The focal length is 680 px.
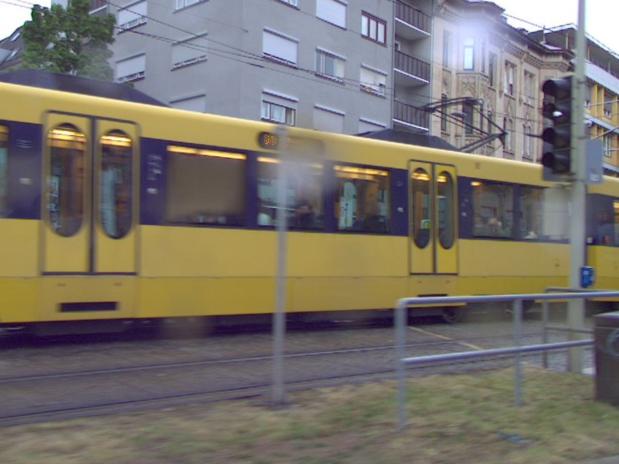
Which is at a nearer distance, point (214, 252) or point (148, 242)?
point (148, 242)

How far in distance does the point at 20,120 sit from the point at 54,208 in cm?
119

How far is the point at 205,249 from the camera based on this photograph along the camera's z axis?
1016 centimetres

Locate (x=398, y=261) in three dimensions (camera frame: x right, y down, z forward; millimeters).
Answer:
(1582, 526, 13156)

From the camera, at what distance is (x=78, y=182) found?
11193 mm

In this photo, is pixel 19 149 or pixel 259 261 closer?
pixel 19 149

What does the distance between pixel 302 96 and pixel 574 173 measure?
24805 mm

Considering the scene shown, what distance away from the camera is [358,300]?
40.9 feet

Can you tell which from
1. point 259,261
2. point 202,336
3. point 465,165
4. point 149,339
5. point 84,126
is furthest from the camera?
point 465,165

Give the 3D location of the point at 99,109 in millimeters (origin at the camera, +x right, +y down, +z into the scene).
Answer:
(-2875, -1619, 8985)

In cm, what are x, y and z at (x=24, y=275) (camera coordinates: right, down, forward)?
(-362, 54, 820)

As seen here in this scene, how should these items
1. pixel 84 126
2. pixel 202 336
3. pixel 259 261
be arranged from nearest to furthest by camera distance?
pixel 84 126 < pixel 202 336 < pixel 259 261

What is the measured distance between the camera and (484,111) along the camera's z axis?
47989mm

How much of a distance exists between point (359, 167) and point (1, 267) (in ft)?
30.5

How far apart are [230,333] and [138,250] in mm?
2065

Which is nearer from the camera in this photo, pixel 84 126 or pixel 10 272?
pixel 10 272

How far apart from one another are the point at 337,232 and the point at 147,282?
390cm

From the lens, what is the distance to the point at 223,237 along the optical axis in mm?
10421

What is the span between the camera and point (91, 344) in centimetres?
884

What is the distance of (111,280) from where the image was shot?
907cm

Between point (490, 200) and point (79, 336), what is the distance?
12307 mm

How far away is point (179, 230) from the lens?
9869 mm

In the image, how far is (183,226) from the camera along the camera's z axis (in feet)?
32.5
